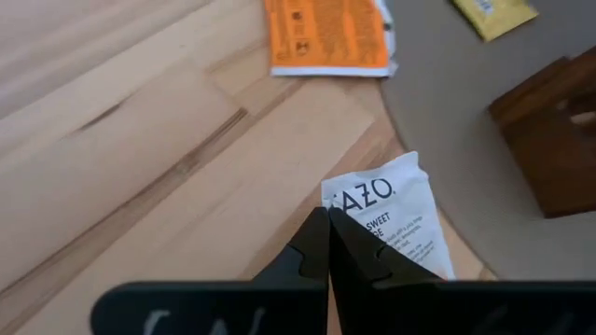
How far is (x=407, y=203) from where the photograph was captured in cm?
11.7

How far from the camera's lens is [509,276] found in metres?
0.16

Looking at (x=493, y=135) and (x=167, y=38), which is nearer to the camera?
(x=167, y=38)

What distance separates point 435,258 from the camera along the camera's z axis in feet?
0.37

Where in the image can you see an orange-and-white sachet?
(392, 219)

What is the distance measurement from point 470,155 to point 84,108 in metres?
0.20

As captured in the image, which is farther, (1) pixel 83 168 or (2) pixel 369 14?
(2) pixel 369 14

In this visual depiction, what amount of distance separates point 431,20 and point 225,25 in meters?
0.15

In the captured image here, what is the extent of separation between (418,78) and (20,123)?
20.5 cm

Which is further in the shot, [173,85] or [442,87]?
[442,87]

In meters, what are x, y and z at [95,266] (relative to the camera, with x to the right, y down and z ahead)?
(-0.076, 0.037, 0.113)

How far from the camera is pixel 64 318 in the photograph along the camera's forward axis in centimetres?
10.5

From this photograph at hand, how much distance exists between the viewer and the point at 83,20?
0.15 m

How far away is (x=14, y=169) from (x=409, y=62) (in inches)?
8.24

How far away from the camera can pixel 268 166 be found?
0.14 m

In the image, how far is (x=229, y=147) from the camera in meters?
0.14

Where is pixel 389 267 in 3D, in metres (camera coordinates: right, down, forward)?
(0.019, 0.021, 0.064)

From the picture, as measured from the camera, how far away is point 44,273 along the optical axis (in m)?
0.11
